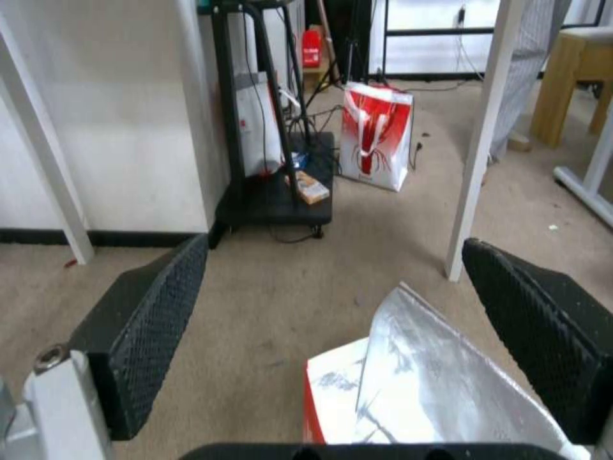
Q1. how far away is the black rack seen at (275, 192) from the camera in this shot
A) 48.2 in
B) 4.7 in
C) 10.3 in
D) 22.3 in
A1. A

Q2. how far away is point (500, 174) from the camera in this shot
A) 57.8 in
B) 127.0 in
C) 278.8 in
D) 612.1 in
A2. A

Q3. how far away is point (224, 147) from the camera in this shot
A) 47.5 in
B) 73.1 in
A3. A

